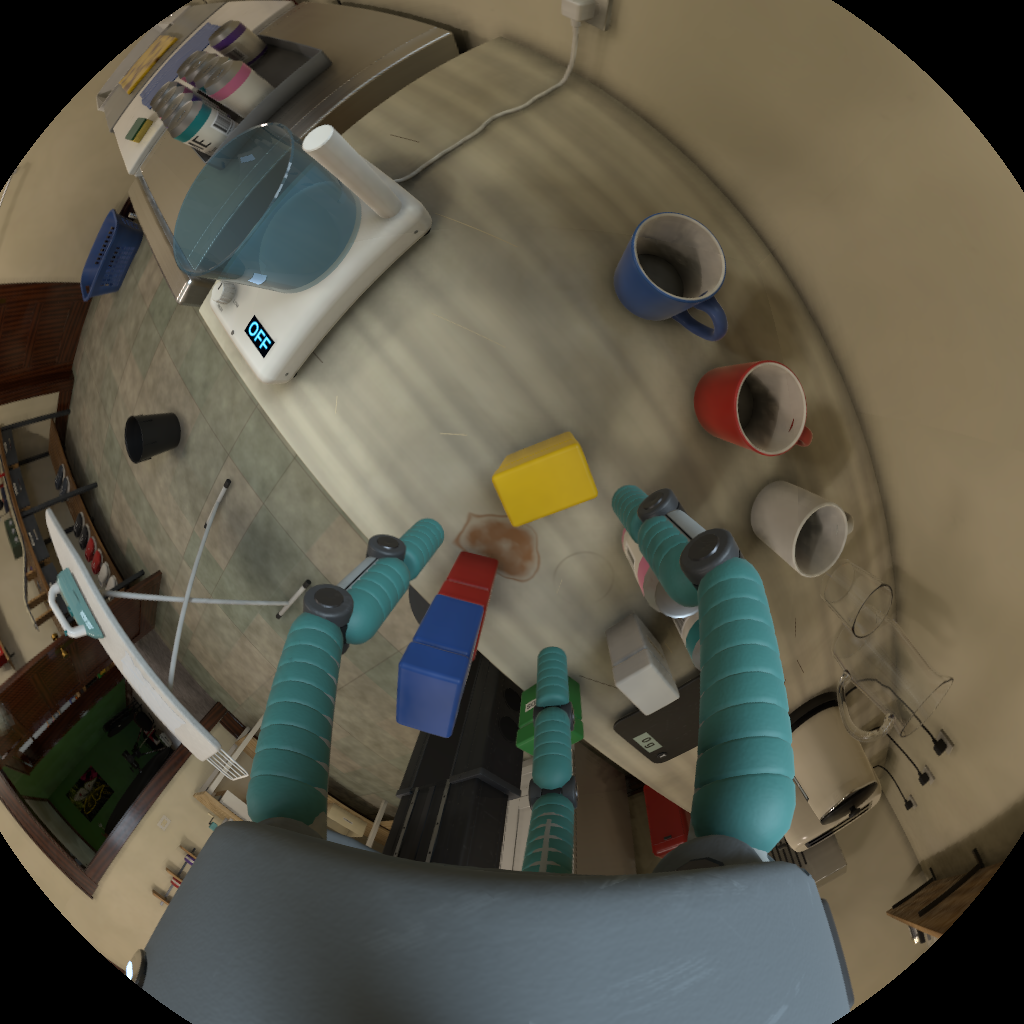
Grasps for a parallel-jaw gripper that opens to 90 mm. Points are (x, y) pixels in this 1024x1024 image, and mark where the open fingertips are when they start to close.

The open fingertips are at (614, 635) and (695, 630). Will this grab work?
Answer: No

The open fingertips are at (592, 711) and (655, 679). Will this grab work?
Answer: No

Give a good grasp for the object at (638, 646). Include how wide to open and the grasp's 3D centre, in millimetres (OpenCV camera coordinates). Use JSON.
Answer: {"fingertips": [[614, 690], [674, 651]], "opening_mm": 82, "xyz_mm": [146, 177, 358]}

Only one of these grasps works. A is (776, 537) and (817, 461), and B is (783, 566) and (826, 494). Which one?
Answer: B

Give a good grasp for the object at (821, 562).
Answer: [[784, 566], [824, 492]]

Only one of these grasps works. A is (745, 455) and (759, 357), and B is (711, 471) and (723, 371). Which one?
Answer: A

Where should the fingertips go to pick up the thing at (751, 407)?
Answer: [[750, 456], [755, 356]]

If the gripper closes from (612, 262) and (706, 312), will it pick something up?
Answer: Yes

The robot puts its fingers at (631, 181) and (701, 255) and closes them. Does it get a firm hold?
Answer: No

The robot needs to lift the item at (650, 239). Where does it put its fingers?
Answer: [[615, 256], [681, 317]]

